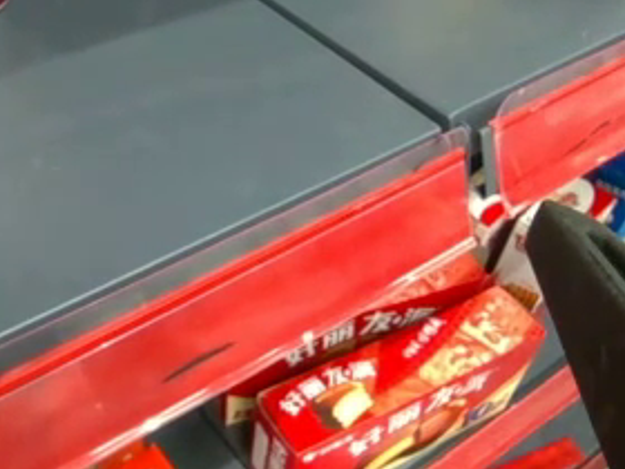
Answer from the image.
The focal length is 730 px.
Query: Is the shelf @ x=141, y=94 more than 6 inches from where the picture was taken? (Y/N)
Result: Y
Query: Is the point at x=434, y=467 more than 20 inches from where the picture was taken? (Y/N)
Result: Y
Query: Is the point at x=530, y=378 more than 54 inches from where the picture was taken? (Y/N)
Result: N
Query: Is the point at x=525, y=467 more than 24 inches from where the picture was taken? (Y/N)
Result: Y
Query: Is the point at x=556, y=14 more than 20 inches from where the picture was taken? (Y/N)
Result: N
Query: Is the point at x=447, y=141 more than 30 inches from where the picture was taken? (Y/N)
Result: N
